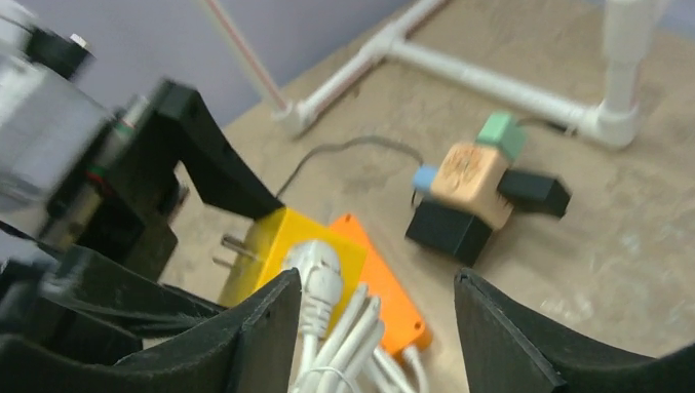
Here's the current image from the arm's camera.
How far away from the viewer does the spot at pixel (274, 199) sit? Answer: Its depth is about 270 mm.
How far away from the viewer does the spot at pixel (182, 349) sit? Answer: Its depth is about 74 mm.
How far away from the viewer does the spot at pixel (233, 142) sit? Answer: Its depth is about 696 mm.
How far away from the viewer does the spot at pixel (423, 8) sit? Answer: Its depth is about 667 mm.
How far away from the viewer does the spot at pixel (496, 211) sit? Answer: Its depth is about 388 mm.
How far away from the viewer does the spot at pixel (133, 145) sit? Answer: Its depth is about 209 mm.
